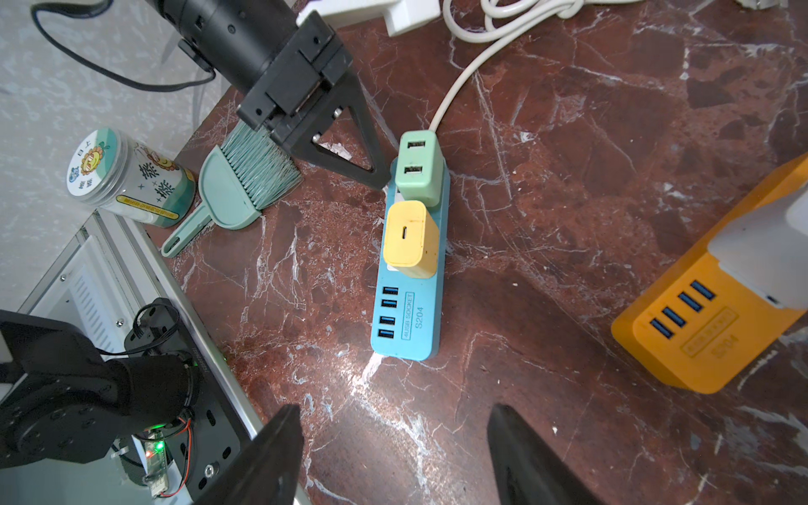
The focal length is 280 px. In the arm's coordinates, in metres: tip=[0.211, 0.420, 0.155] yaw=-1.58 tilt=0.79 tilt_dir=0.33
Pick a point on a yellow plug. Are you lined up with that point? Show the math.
Yellow plug: pixel (408, 238)
Going straight down, the gripper lands at: (455, 372)
Offset right in the image ≈ -0.017 m
Offset up in the image ≈ 0.083 m
Image right, in the arm's axes = (cos(yaw), sin(yaw)) = (cos(-1.58), sin(-1.58)) = (-0.009, -1.000)
Image up, in the arm's axes = (-sin(yaw), cos(yaw)) = (1.000, -0.009)
Move = offset right · image right + offset up · image up = -0.017 · (-0.009, -1.000) + 0.083 · (1.000, -0.009) = (0.083, 0.016) m
New position = tip + move = (0.211, 0.420) + (0.083, 0.016) = (0.294, 0.436) m
Length of the move = √(0.083² + 0.016²) = 0.085 m
Lined up (within 0.02 m)? 0.085 ≥ 0.02, so no
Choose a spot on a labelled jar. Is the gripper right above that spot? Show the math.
Labelled jar: pixel (126, 175)
Going straight down, the gripper lands at: (455, 372)
Offset right in the image ≈ -0.324 m
Offset up in the image ≈ 0.177 m
Image right, in the arm's axes = (cos(yaw), sin(yaw)) = (cos(-1.58), sin(-1.58)) = (-0.009, -1.000)
Image up, in the arm's axes = (-sin(yaw), cos(yaw)) = (1.000, -0.009)
Move = offset right · image right + offset up · image up = -0.324 · (-0.009, -1.000) + 0.177 · (1.000, -0.009) = (0.180, 0.322) m
New position = tip + move = (0.211, 0.420) + (0.180, 0.322) = (0.391, 0.742) m
Length of the move = √(0.180² + 0.322²) = 0.369 m
Lined up (within 0.02 m)? 0.369 ≥ 0.02, so no
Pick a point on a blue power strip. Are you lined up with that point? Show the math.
Blue power strip: pixel (408, 314)
Going straight down, the gripper lands at: (455, 372)
Offset right in the image ≈ -0.029 m
Offset up in the image ≈ 0.040 m
Image right, in the arm's axes = (cos(yaw), sin(yaw)) = (cos(-1.58), sin(-1.58)) = (-0.009, -1.000)
Image up, in the arm's axes = (-sin(yaw), cos(yaw)) = (1.000, -0.009)
Move = offset right · image right + offset up · image up = -0.029 · (-0.009, -1.000) + 0.040 · (1.000, -0.009) = (0.040, 0.029) m
New position = tip + move = (0.211, 0.420) + (0.040, 0.029) = (0.251, 0.449) m
Length of the move = √(0.040² + 0.029²) = 0.049 m
Lined up (within 0.02 m)? 0.049 ≥ 0.02, so no
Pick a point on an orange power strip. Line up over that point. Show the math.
Orange power strip: pixel (700, 333)
Going straight down, the gripper lands at: (455, 372)
Offset right in the image ≈ 0.145 m
Offset up in the image ≈ 0.028 m
Image right, in the arm's axes = (cos(yaw), sin(yaw)) = (cos(-1.58), sin(-1.58)) = (-0.009, -1.000)
Image up, in the arm's axes = (-sin(yaw), cos(yaw)) = (1.000, -0.009)
Move = offset right · image right + offset up · image up = 0.145 · (-0.009, -1.000) + 0.028 · (1.000, -0.009) = (0.027, -0.145) m
New position = tip + move = (0.211, 0.420) + (0.027, -0.145) = (0.238, 0.275) m
Length of the move = √(0.027² + (-0.145)²) = 0.147 m
Lined up before the move (within 0.02 m)? 0.147 ≥ 0.02, so no
